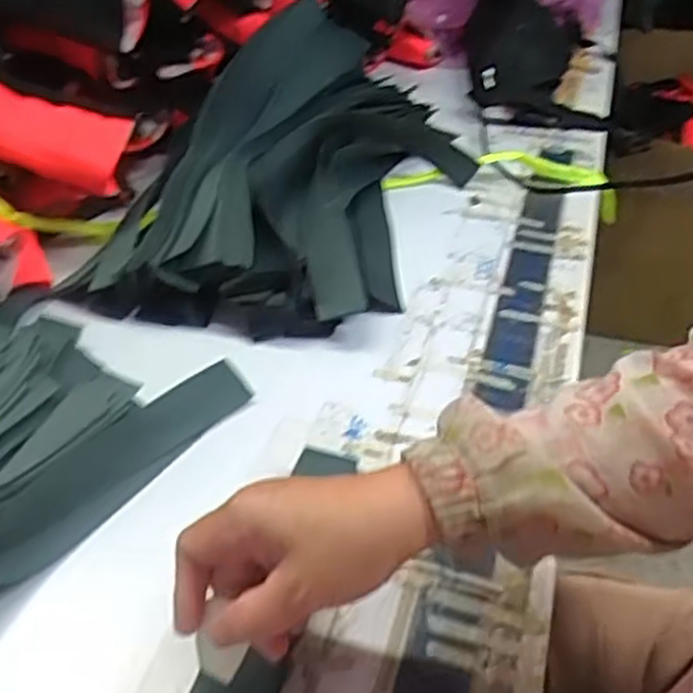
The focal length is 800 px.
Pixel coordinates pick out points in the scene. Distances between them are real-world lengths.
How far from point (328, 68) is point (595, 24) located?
0.51 m

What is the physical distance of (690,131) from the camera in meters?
1.62

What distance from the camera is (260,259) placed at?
2.118ft

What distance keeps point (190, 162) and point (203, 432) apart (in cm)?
26.0

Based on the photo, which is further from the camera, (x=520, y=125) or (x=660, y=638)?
(x=520, y=125)

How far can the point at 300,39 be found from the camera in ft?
2.85

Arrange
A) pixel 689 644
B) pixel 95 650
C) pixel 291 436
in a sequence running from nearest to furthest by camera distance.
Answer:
pixel 95 650 < pixel 689 644 < pixel 291 436

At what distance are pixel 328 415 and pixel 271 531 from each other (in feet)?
0.75

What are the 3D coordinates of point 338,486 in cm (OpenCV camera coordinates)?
(-0.4, 6.6, 38.5)

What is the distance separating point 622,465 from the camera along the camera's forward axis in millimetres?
391

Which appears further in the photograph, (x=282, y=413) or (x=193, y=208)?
(x=193, y=208)

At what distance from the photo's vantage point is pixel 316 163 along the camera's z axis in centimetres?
77.8

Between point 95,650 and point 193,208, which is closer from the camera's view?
point 95,650

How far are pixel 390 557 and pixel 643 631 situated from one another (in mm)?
246

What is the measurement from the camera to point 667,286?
1.48 m

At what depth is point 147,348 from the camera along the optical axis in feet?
2.12

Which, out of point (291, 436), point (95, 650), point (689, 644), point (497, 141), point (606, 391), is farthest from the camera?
point (497, 141)

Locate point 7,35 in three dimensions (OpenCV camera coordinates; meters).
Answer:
(-0.322, -0.295, 0.720)

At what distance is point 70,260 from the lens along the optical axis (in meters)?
0.76

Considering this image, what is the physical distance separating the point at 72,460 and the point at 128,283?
6.60 inches

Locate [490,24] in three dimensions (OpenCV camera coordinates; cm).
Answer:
(20.5, -45.9, 113.0)

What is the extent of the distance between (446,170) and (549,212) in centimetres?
11.5

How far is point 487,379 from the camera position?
630 millimetres
